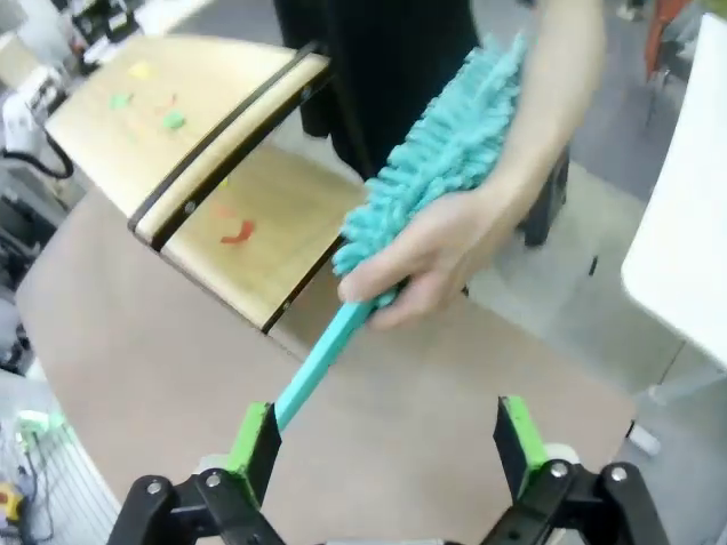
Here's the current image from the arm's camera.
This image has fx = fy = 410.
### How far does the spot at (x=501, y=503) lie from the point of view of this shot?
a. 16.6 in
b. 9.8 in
a.

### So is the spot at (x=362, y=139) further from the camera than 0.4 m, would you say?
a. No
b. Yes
b.

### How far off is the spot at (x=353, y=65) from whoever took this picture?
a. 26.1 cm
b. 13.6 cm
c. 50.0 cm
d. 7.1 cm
c.

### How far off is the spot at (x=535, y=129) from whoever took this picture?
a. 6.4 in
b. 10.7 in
b.

